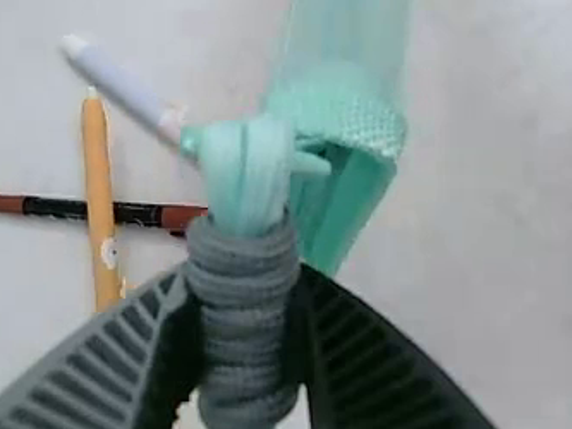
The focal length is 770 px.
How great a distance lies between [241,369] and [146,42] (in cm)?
25.6

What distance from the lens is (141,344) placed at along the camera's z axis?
108mm

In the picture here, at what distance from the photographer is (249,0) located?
33.5 cm

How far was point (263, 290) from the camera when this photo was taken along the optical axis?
0.398 ft

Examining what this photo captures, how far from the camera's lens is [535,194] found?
301 millimetres

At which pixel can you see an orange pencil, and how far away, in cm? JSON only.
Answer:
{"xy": [97, 182], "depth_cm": 34.5}

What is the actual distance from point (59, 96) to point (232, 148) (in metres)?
0.273

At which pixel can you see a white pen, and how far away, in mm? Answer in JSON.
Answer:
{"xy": [122, 83], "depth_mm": 356}

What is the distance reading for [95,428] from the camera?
0.309 feet

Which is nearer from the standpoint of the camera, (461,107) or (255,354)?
(255,354)

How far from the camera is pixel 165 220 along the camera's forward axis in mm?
347

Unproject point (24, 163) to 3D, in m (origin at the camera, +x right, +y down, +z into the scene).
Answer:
(-0.128, -0.025, 0.375)

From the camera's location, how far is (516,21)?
0.301 meters

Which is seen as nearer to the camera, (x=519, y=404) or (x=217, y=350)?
(x=217, y=350)

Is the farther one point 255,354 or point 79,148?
point 79,148

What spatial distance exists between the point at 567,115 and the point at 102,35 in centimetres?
20.9

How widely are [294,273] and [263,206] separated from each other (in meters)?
0.013

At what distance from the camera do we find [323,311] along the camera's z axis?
0.122m

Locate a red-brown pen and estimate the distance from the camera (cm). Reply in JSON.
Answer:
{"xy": [57, 205], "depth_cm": 36.2}

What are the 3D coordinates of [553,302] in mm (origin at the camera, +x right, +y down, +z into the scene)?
(101, 33, 299)
